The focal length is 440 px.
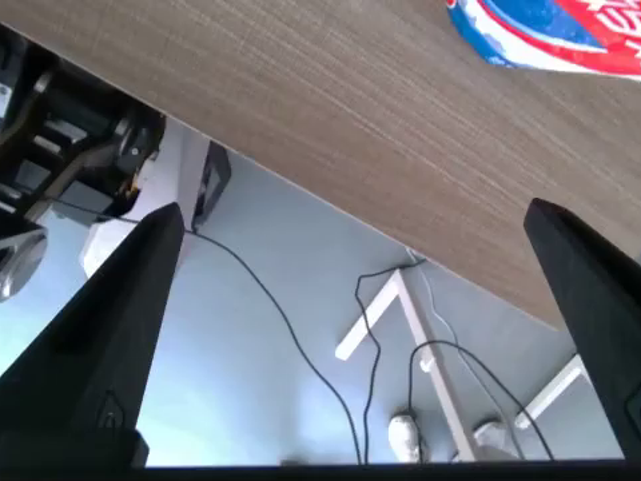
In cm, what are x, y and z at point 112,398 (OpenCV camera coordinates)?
(-3.8, 2.9, 7.9)

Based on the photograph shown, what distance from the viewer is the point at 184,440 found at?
157.0cm

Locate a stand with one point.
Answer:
(441, 388)

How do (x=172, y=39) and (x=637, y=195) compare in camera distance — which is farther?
(x=637, y=195)

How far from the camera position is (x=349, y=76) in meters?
0.290

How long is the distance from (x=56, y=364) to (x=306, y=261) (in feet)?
3.865

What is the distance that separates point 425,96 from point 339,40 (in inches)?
2.72

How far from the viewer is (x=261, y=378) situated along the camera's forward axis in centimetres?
147.0

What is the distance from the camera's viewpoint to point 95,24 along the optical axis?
0.267 metres

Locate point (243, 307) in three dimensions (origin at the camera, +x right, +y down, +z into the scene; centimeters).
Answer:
(-23.3, 20.7, 133.3)

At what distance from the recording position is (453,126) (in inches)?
12.14

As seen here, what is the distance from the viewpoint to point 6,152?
2.284ft

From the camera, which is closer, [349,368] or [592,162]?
[592,162]

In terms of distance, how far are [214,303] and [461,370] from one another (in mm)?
861

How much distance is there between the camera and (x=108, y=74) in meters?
0.280

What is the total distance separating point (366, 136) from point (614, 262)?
0.748 feet

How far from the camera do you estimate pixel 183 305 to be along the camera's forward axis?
131.2 cm
